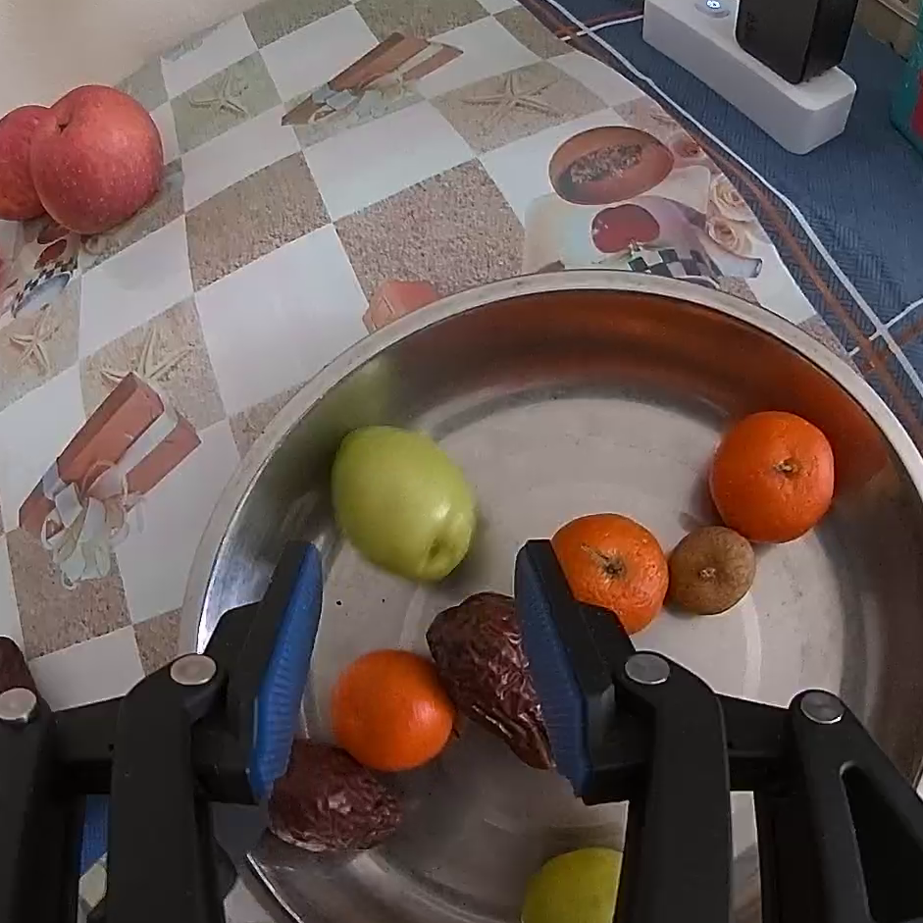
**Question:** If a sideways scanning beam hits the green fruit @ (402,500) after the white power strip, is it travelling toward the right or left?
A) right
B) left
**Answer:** B)

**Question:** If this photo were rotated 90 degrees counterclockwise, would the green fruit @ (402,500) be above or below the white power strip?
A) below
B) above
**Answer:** A)

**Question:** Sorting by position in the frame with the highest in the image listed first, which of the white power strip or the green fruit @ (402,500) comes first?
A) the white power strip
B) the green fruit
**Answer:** A)

